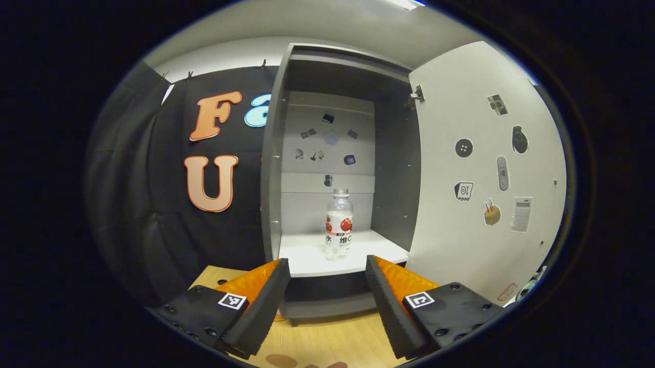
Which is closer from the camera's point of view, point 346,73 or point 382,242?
point 346,73

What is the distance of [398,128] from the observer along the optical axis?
0.483 m

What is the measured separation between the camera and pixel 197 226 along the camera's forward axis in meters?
0.659

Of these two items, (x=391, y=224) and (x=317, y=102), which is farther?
(x=317, y=102)

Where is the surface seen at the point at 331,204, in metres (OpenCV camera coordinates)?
(0.013, 0.050, 0.385)

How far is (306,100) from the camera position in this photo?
589mm

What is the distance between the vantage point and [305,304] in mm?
393

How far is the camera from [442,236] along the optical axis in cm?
28.3

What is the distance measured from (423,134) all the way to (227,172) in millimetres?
817

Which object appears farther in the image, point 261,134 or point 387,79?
point 261,134

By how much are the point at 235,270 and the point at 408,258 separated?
889 millimetres

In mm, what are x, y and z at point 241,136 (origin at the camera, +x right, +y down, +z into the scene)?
(-426, -279, 712)

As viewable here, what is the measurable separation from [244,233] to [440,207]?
2.689 feet

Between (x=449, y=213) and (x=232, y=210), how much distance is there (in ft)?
2.787

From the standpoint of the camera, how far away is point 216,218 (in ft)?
2.247

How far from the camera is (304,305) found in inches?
15.26

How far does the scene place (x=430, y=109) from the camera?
0.315 meters

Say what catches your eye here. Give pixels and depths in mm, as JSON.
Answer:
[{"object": "bottle", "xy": [339, 224], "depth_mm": 368}]
